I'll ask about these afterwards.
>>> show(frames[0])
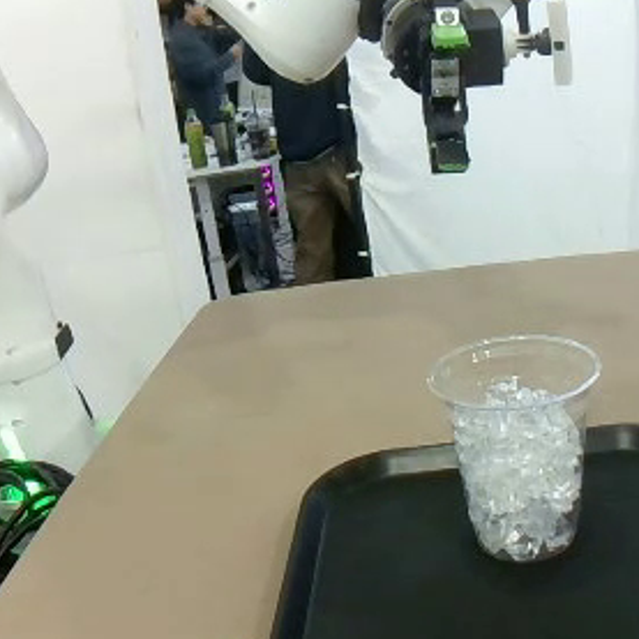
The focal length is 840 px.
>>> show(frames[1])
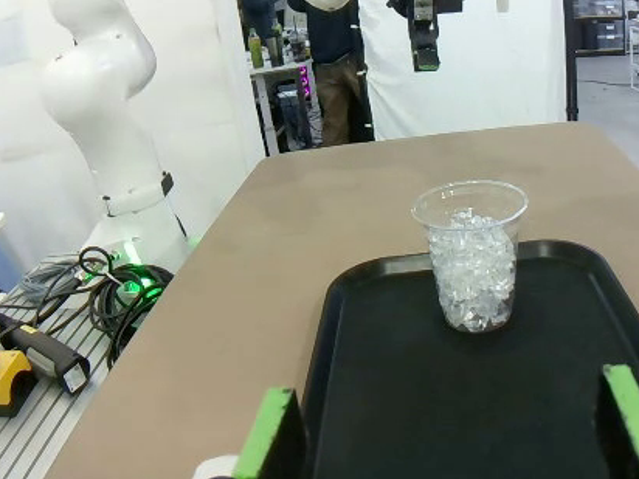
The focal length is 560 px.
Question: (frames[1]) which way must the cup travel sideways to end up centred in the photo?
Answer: left

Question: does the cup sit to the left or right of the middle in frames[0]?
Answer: right

